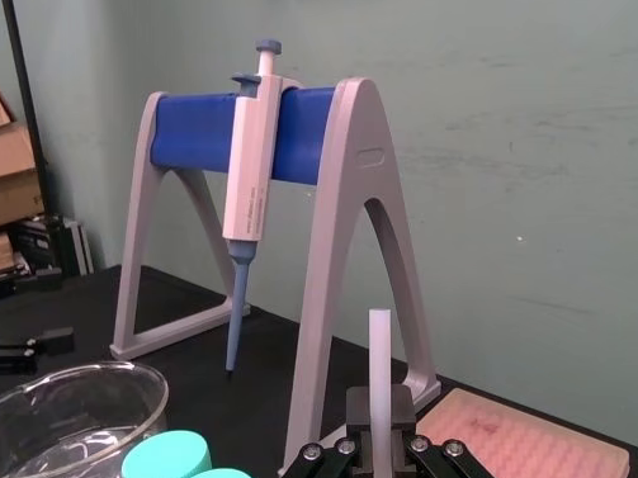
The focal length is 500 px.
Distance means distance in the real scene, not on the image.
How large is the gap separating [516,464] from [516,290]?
1.428 ft

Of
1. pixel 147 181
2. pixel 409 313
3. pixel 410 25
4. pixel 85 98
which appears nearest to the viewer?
pixel 409 313

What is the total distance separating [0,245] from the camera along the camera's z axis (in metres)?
1.570

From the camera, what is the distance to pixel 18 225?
66.68 inches

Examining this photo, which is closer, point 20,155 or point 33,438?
point 33,438

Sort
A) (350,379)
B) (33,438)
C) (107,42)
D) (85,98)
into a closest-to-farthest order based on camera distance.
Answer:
1. (33,438)
2. (350,379)
3. (107,42)
4. (85,98)

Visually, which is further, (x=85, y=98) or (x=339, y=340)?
(x=85, y=98)

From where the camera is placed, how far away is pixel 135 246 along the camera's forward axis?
0.523 m

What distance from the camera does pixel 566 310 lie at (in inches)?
25.39

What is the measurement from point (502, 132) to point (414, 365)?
0.364 metres

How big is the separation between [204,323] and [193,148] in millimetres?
227

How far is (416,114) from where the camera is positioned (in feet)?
2.380

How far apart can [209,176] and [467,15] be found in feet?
2.203

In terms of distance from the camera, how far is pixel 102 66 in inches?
52.82

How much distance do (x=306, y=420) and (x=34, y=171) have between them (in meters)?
1.634

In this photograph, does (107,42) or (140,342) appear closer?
(140,342)

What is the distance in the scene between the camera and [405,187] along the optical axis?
770mm

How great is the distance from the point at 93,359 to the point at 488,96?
57.1 cm

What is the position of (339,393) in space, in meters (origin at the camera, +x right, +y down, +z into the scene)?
(0.019, 0.141, 0.459)

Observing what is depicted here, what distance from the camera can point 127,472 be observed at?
20.2 centimetres

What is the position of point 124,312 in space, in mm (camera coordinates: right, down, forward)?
(-200, 76, 532)

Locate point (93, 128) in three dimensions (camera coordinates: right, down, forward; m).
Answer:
(-0.651, -0.320, 1.468)

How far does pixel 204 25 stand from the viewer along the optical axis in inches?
39.70
